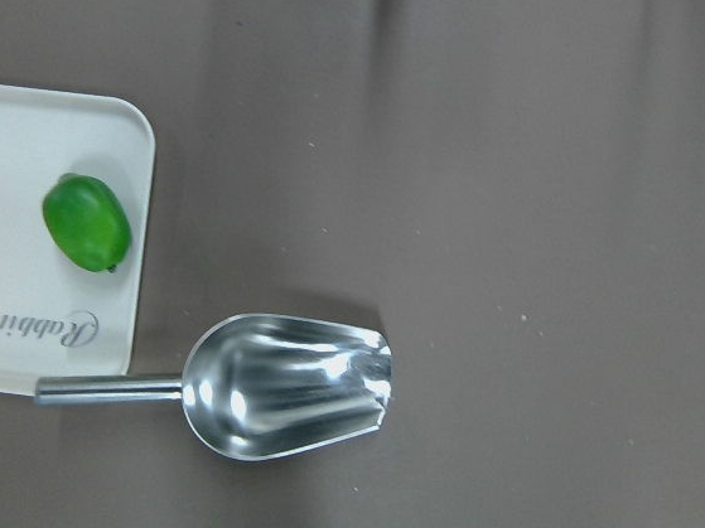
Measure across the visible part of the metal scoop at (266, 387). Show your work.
Real size ≈ 24.5 cm
Edges: (37, 387), (390, 387)
Size in the image = 390 − 37 = 353 px
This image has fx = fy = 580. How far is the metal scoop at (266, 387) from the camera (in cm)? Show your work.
Distance from the camera = focal length × real size ÷ size in the image = 580 × 24.5 ÷ 353 = 40.3 cm
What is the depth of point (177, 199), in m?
0.436
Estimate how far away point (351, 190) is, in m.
0.437
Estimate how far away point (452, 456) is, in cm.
43.1
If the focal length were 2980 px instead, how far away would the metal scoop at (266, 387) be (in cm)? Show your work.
Distance from the camera = focal length × real size ÷ size in the image = 2980 × 24.5 ÷ 353 = 206.8 cm
